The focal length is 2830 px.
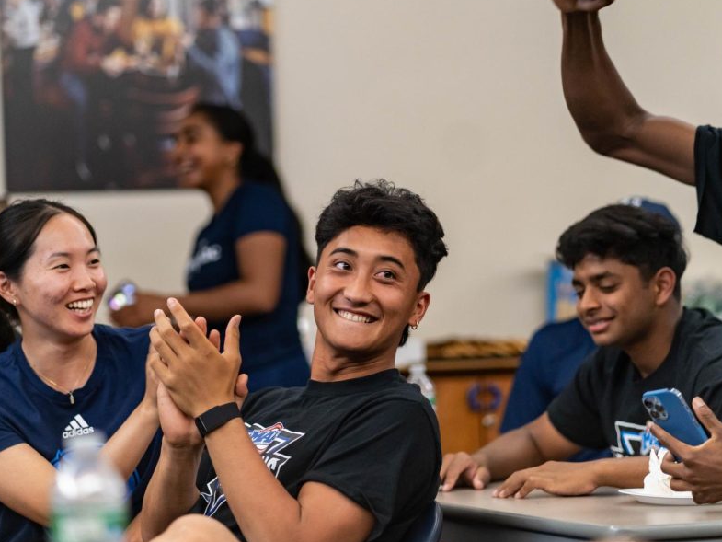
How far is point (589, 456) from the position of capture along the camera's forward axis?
6.75m

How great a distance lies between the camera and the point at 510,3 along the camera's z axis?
11.2m

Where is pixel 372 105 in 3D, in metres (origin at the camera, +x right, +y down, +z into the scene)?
(0.05, -0.64, 10.88)

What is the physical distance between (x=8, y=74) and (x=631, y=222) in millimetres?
4258

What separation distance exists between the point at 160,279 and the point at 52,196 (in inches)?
19.7

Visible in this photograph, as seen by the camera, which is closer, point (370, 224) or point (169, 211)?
point (370, 224)

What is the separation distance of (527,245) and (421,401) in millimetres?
6692

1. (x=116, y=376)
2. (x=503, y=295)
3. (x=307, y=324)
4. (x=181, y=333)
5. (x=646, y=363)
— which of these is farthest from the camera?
(x=503, y=295)

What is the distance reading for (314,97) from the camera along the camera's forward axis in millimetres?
10744

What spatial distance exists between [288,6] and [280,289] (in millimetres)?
2478

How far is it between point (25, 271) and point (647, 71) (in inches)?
262

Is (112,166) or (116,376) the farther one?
(112,166)

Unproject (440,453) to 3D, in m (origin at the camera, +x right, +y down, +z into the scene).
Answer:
(0.13, 0.29, 4.52)

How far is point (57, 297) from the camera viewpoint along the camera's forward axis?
5.04 m

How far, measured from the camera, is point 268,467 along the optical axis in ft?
14.2

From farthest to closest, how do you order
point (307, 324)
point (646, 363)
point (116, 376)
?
point (307, 324) > point (646, 363) > point (116, 376)

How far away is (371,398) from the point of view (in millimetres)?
4480

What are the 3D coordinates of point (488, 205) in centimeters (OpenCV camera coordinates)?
(50, -26, 1111)

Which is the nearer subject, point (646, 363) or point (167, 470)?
point (167, 470)

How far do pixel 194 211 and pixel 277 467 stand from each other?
6.02m

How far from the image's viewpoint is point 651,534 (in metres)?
4.02

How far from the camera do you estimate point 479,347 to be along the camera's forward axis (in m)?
9.65

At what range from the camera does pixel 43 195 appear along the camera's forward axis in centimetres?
1019
